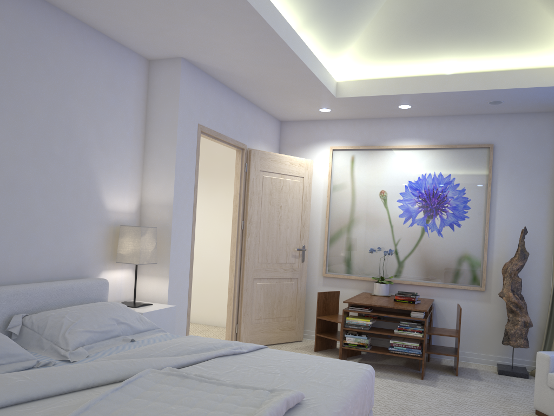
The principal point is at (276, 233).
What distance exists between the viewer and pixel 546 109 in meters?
4.51

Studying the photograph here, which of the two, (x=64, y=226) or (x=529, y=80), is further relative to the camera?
(x=529, y=80)

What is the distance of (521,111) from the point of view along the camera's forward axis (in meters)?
4.65

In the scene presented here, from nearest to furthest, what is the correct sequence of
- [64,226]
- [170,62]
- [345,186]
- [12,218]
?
[12,218] < [64,226] < [170,62] < [345,186]

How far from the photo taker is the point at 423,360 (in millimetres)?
4124

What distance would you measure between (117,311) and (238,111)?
8.03 feet

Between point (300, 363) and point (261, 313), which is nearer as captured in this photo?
point (300, 363)

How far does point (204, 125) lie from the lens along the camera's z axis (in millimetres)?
4065

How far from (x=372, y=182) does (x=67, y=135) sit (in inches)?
126

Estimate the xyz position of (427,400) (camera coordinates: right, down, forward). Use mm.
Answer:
(1132, 1252, 3613)

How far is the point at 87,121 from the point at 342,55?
2.36 meters

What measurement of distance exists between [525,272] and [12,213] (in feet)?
14.4

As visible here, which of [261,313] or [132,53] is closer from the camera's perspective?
[132,53]

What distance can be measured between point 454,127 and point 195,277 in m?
3.48

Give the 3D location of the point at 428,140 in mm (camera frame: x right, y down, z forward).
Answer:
(1585, -976, 5021)

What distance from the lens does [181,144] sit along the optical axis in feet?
12.3

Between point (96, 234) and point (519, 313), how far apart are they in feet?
12.3

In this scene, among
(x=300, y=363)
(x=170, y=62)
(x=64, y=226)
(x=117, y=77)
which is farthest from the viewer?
(x=170, y=62)

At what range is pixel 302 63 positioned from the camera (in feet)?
12.0

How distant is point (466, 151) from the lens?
4873 millimetres

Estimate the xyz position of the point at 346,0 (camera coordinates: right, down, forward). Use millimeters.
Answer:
(524, -1755, 3613)

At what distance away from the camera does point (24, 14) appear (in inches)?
108

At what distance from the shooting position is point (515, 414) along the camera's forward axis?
342cm
